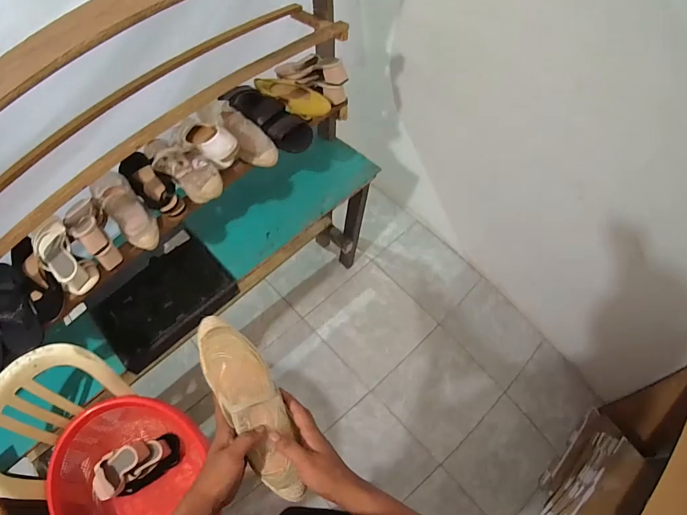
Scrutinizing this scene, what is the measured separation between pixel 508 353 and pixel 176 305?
1.31 metres

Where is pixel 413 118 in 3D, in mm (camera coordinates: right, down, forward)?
(294, -548, 1563)

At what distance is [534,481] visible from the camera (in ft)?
4.36

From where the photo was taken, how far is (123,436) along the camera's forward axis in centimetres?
94.3

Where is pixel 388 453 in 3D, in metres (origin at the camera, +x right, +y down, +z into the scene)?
(0.190, 0.698, 1.370)

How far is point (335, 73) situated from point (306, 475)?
0.92m

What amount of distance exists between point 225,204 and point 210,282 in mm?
286

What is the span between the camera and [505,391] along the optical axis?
5.037 feet

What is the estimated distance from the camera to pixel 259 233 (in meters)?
1.11

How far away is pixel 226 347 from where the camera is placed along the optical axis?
1.761 ft

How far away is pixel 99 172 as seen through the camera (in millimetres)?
659

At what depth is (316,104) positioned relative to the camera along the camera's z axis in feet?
3.34

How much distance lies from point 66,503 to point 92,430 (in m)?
0.22

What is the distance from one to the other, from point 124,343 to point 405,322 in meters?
1.06

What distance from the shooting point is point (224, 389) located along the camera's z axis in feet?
1.63

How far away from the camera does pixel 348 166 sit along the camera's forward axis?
125.0 cm

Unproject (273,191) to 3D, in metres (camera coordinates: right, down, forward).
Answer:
(-0.199, -0.195, 1.187)

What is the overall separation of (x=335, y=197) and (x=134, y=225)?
58.5 cm
